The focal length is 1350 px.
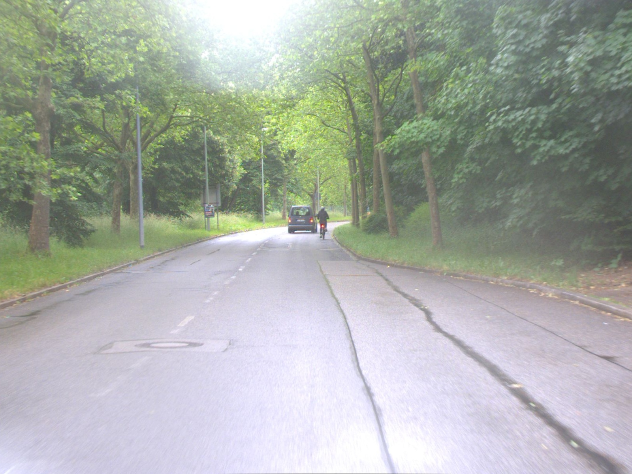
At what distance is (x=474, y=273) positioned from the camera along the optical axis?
99.2 ft

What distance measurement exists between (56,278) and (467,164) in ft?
36.6

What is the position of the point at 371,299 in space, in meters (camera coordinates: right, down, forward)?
(0.98, 1.09, 23.72)

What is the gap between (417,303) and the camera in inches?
897

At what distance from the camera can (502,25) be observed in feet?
94.3

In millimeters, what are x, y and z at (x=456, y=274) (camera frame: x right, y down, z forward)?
(3282, 868, 31656)

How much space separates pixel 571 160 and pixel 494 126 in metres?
2.65

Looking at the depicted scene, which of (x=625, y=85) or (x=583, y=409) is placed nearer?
(x=583, y=409)

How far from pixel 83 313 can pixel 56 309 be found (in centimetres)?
105

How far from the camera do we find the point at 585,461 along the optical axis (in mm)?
8464

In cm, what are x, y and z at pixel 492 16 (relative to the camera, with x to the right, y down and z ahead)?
(378, -467, 2890)

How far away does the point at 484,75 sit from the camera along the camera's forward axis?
103ft

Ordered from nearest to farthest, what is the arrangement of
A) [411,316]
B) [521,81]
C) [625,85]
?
1. [411,316]
2. [625,85]
3. [521,81]

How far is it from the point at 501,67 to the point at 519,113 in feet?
5.95

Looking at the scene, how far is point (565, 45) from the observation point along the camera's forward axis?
27257mm

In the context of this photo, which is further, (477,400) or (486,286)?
(486,286)

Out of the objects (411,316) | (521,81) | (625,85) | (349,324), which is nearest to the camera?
(349,324)

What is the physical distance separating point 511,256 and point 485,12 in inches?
246

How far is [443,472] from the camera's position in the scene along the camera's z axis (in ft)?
26.5

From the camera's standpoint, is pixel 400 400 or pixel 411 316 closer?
pixel 400 400

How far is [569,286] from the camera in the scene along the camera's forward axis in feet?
78.1

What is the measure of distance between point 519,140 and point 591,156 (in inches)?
103

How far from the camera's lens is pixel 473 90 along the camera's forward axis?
87.7 ft
